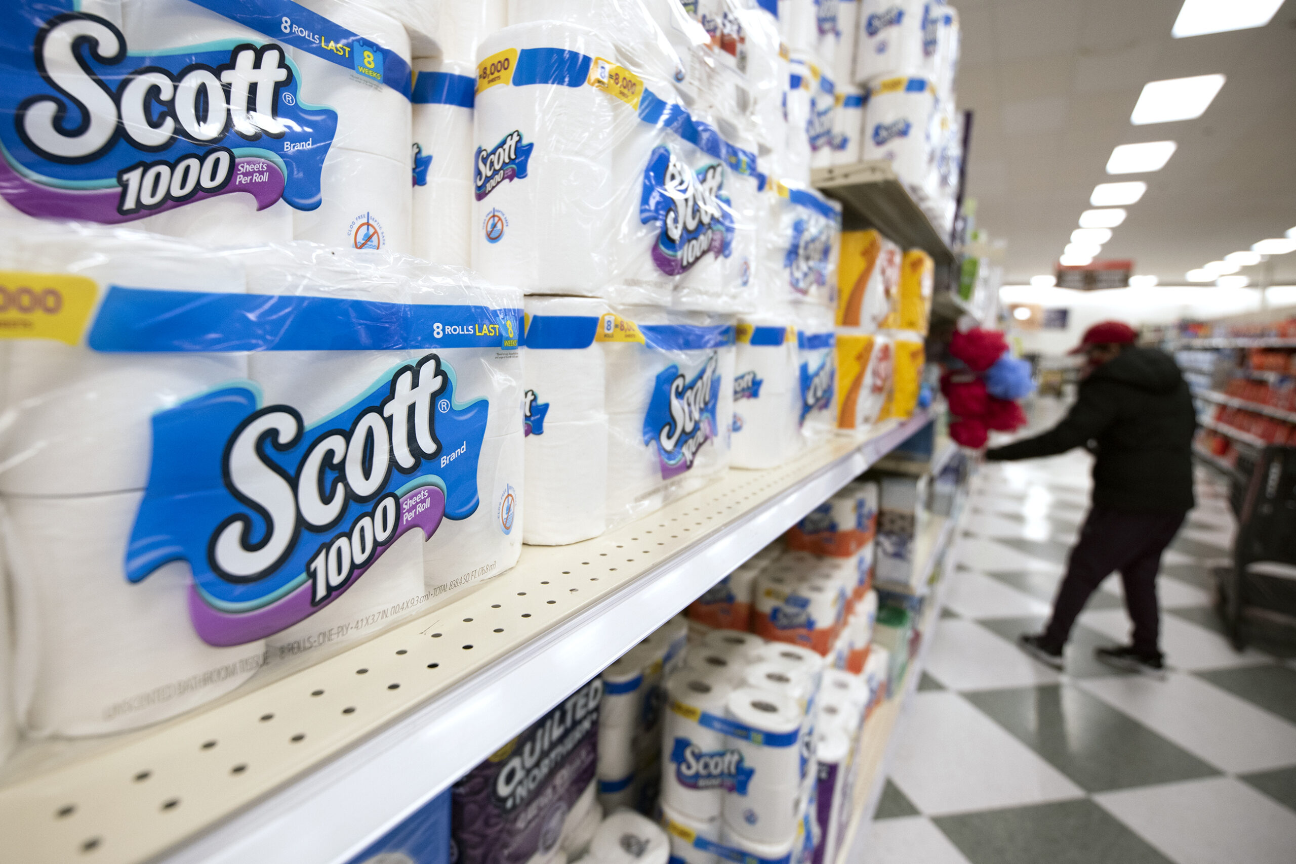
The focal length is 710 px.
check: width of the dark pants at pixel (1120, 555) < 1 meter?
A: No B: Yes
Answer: B
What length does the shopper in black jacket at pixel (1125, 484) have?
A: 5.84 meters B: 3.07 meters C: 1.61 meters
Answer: C
